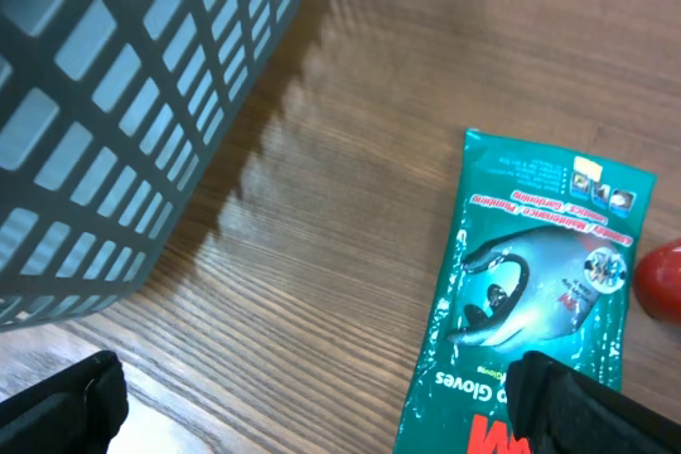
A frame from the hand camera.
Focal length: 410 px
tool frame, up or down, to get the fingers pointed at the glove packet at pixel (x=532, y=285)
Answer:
Move the gripper down.
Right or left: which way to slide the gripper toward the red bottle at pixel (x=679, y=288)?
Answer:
Confirmed: right.
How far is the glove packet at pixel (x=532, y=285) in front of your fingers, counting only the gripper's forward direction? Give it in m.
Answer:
Estimated 0.17 m.
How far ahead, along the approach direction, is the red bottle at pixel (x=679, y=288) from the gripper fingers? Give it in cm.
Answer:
Still 14 cm.
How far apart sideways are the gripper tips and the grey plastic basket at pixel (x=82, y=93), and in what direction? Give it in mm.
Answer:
It comes to 85 mm left.
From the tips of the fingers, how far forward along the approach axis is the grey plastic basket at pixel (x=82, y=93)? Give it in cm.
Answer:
About 8 cm along the axis.
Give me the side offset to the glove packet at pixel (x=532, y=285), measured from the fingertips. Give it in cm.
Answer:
15 cm right.
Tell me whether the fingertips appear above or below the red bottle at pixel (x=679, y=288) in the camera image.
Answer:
The fingertips appear below the red bottle at pixel (x=679, y=288) in the camera image.
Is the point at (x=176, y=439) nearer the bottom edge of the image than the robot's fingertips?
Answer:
Yes.
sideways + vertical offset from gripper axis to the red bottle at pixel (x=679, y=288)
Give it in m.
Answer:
The gripper should go 0.23 m right and 0.07 m down.
